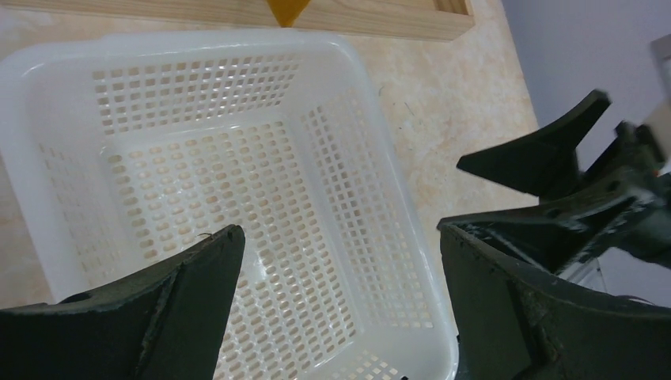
<question>What's the camera depth reading for the surface at (x=425, y=320)? In cm, please.</question>
<answer>33.6</answer>
<question>Tell me the distance between the camera and the surface at (x=401, y=254). In cm, please.</question>
<answer>33.5</answer>
<question>Tell me which of the surface at (x=446, y=260) and the surface at (x=494, y=355) is more distant from the lens.</question>
<answer>surface at (x=446, y=260)</answer>
<question>Find the depth of the surface at (x=464, y=199). In cm, please.</question>
<answer>53.6</answer>
<question>Tell me the depth offset from the surface at (x=189, y=340) to the surface at (x=64, y=189). In cm, please.</question>
<answer>11.1</answer>
<question>Checking: how far is the surface at (x=494, y=355) from the surface at (x=64, y=189)? In cm, please.</question>
<answer>24.6</answer>
